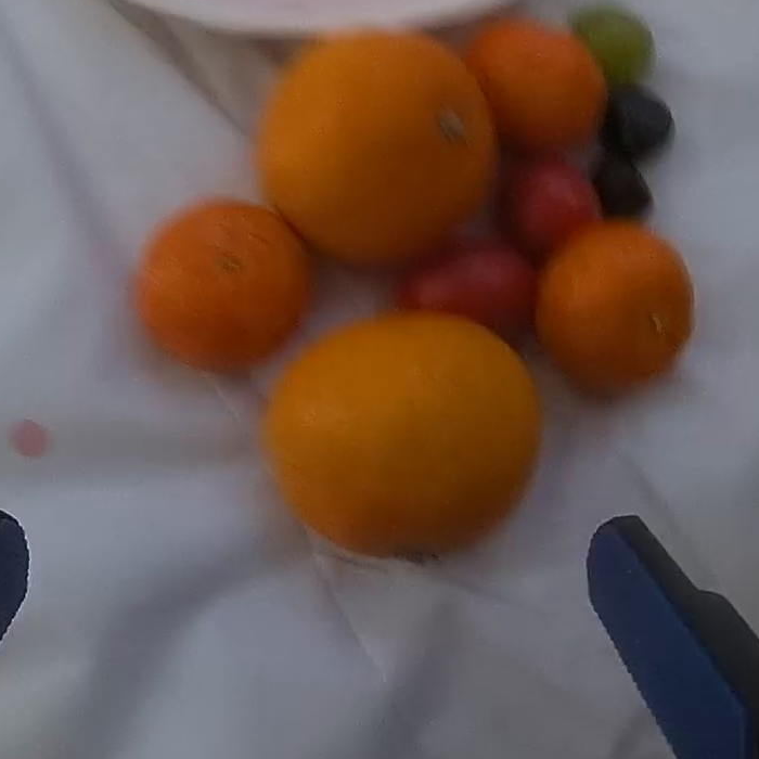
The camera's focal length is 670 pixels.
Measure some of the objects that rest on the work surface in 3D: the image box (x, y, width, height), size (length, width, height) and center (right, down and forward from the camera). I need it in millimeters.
- orange fruit: [263, 312, 278, 244]; [56, 51, 31]; [5, 12, 146] mm
- orange fruit: [257, 33, 240, 234]; [55, 52, 30]; [0, -55, 156] mm
- orange fruit: [536, 221, 158, 174]; [40, 39, 20]; [59, -16, 163] mm

